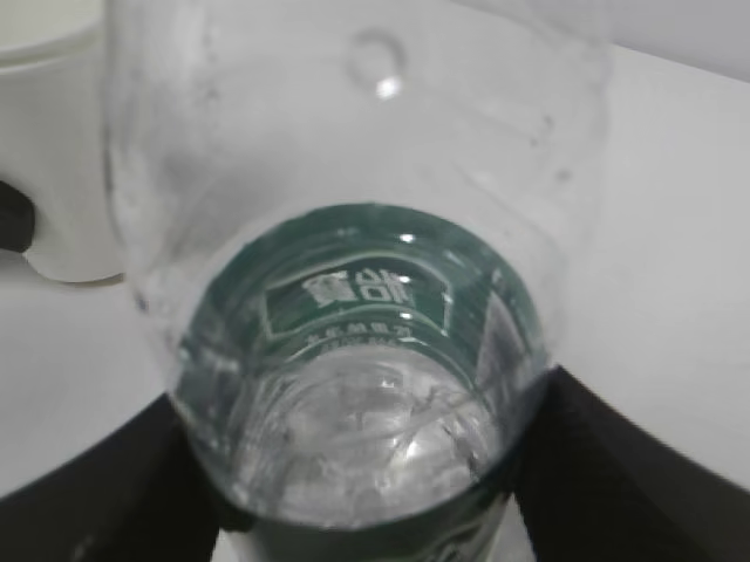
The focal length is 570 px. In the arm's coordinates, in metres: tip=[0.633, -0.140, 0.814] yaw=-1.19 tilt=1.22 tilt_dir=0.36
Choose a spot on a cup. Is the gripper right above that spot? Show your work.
Cup: at (59, 139)
Where the gripper would land: (361, 483)
Offset right in the picture ≈ -0.089 m
Offset up in the picture ≈ 0.077 m
Picture right, in the arm's axes = (cos(yaw), sin(yaw)) = (cos(-1.19), sin(-1.19)) = (0.372, -0.928)
Picture up, in the arm's axes = (-sin(yaw), cos(yaw)) = (0.928, 0.372)
Move = offset right · picture right + offset up · picture up = -0.089 · (0.372, -0.928) + 0.077 · (0.928, 0.372) = (0.038, 0.111) m
Goal = tip + move = (0.633, -0.140) + (0.038, 0.111) = (0.671, -0.029) m
Length of the move = √(0.038² + 0.111²) = 0.117 m
Lined up (within 0.02 m)? 0.117 ≥ 0.02, so no
